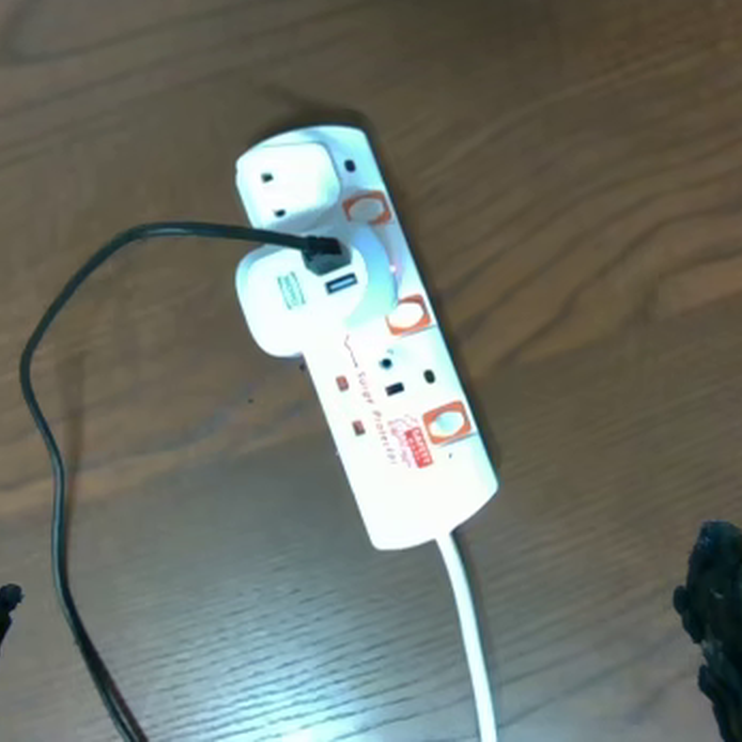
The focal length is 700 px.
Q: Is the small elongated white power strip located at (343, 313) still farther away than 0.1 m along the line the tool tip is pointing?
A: Yes.
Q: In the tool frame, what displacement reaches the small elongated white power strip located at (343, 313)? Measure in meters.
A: It's 0.013 m right, 0.037 m down and 0.206 m forward in the gripper's frame.
